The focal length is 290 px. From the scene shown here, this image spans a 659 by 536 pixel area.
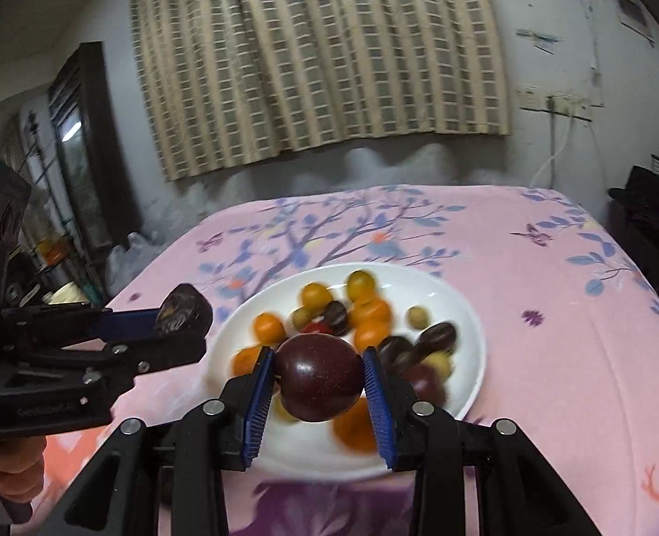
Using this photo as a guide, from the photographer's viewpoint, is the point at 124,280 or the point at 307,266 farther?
the point at 124,280

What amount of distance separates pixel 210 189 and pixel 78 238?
1.21m

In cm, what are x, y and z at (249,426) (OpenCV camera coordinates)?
(-2.2, 4.5, 7.0)

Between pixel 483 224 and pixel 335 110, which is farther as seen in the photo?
pixel 335 110

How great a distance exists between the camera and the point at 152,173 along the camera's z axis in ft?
4.06

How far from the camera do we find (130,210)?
51.87 inches

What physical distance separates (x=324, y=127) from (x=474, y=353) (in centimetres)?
83.9

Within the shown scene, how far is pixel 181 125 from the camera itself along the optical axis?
3.098ft

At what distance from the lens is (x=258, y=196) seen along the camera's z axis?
1173mm

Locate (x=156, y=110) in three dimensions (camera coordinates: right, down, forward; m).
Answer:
(-0.774, -0.730, 0.971)

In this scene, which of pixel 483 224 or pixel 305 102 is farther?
pixel 305 102

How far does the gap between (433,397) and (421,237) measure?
0.967ft

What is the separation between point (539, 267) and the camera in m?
0.30

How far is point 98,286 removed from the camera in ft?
5.11

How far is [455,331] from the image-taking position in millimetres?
221

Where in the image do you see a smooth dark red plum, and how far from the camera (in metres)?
[320, 377], 0.099 metres

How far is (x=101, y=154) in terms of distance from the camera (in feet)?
3.45

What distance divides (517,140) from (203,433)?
1130mm
